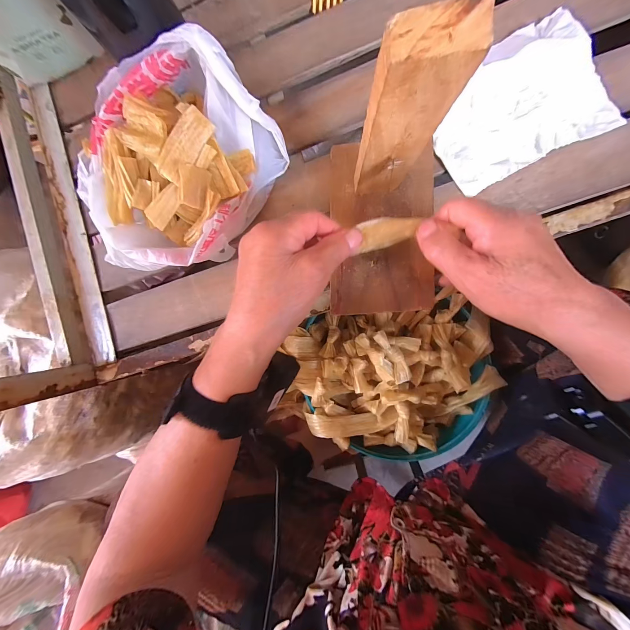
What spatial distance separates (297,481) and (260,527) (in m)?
0.080

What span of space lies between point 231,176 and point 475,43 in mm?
207

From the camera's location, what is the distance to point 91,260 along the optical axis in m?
0.342

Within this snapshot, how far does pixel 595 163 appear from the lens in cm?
26.2

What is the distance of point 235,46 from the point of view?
0.322 meters

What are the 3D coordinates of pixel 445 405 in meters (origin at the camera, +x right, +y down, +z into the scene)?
(0.189, 0.131, 0.403)

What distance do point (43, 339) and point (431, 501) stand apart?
21.00 inches

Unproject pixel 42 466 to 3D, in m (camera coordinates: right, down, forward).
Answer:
(-0.392, 0.218, 0.401)

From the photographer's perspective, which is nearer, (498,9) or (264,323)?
(264,323)

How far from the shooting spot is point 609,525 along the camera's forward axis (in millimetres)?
240

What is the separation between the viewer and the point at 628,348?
159 mm

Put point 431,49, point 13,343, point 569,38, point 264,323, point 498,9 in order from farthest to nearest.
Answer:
point 13,343
point 498,9
point 569,38
point 264,323
point 431,49

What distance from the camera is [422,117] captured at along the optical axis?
5.94 inches

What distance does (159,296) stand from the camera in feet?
1.066

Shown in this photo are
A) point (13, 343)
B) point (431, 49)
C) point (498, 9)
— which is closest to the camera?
point (431, 49)

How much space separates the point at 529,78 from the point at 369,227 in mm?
226

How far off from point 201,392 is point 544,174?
358mm

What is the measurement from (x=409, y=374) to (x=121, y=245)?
1.206 feet

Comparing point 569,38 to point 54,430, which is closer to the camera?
point 569,38

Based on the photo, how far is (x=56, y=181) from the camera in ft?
1.160

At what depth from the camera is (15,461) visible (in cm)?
37.6

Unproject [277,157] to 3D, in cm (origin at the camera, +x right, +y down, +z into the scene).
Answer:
(-3.7, -15.7, 27.8)

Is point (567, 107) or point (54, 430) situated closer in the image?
point (567, 107)
